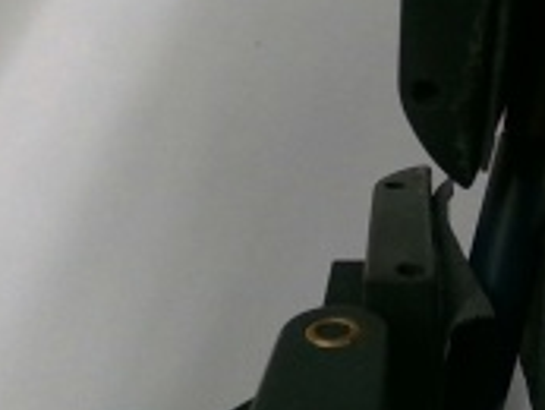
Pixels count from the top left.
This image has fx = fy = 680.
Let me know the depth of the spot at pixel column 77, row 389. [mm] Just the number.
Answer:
138
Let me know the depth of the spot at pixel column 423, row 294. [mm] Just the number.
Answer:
65
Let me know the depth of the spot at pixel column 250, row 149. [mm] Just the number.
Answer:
151
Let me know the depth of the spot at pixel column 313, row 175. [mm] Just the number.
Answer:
145
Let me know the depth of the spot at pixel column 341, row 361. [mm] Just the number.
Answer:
58
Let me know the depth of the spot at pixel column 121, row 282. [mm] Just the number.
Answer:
146
